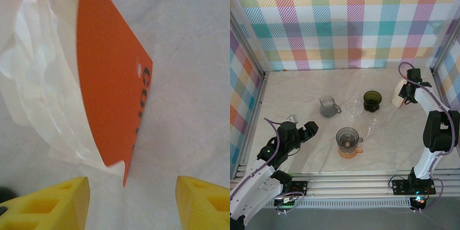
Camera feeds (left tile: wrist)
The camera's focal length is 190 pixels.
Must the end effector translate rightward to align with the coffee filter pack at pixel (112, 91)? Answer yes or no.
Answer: no
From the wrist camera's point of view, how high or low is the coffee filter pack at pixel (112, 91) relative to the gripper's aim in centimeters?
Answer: up by 3.7 cm
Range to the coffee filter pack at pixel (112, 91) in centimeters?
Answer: ~10.8 cm
